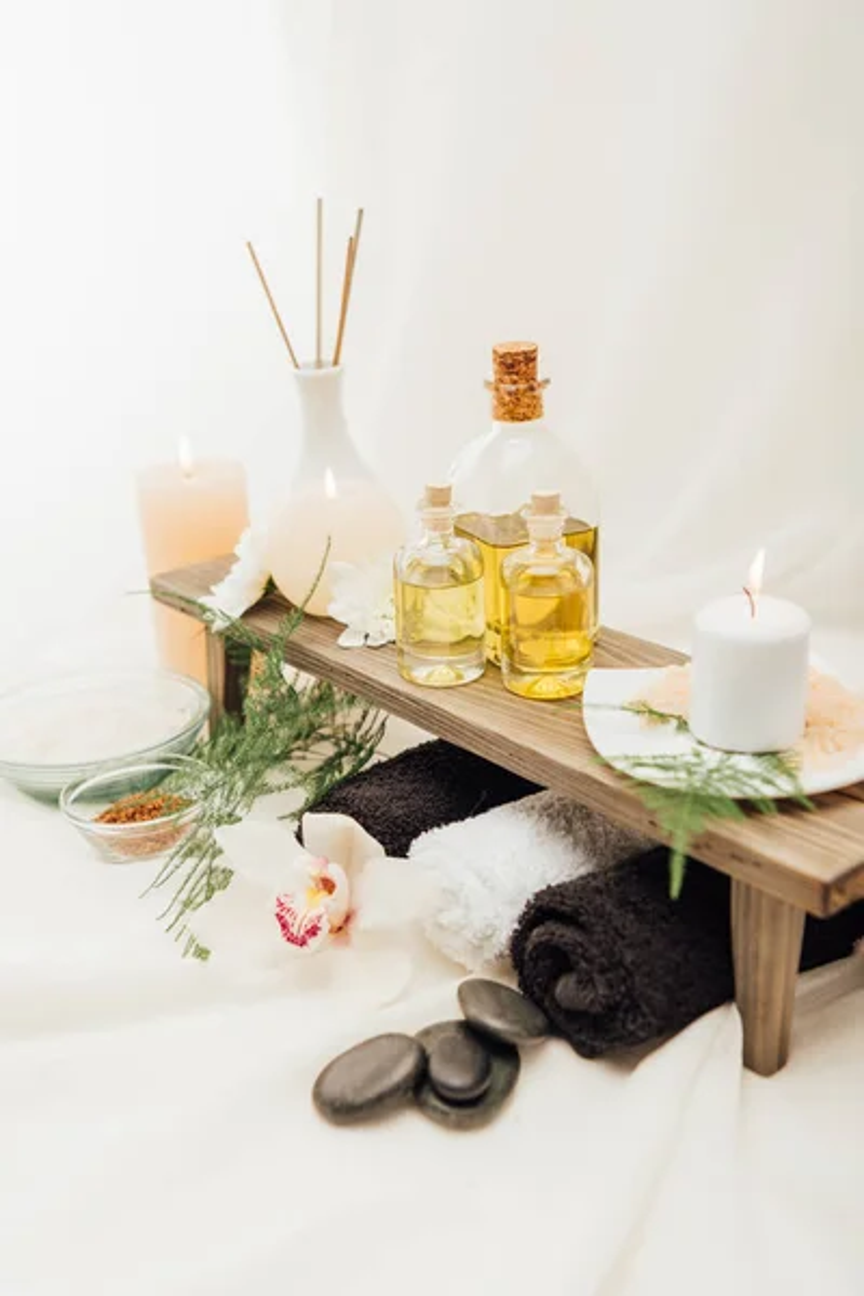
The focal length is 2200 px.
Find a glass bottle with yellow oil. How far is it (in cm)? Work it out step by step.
Pixel: (515, 480)
Endpoints: (500, 662), (521, 342)
Size in the image = sqrt((521 - 500)^2 + (662 - 342)^2) = 321 px
Actual size ≈ 19.3 cm
Depth = focal length * actual size / size in the image = 2200 * 19.3 / 321 = 132.3 cm
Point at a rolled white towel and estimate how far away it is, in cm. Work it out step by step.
Pixel: (508, 869)
Endpoints: (426, 921), (601, 815)
Size in the image = sqrt((601 - 426)^2 + (921 - 815)^2) = 205 px
Actual size ≈ 11.6 cm
Depth = focal length * actual size / size in the image = 2200 * 11.6 / 205 = 124.5 cm
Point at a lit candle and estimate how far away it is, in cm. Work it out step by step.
Pixel: (189, 536)
Endpoints: (178, 670), (186, 439)
Size in the image = sqrt((186 - 178)^2 + (670 - 439)^2) = 231 px
Actual size ≈ 16.6 cm
Depth = focal length * actual size / size in the image = 2200 * 16.6 / 231 = 158.1 cm
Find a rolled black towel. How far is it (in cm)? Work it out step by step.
Pixel: (422, 793)
Endpoints: (316, 811), (534, 785)
Size in the image = sqrt((534 - 316)^2 + (811 - 785)^2) = 220 px
Actual size ≈ 13.4 cm
Depth = focal length * actual size / size in the image = 2200 * 13.4 / 220 = 134.0 cm
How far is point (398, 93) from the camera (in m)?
1.752
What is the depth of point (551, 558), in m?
1.270
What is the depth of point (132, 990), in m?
1.247
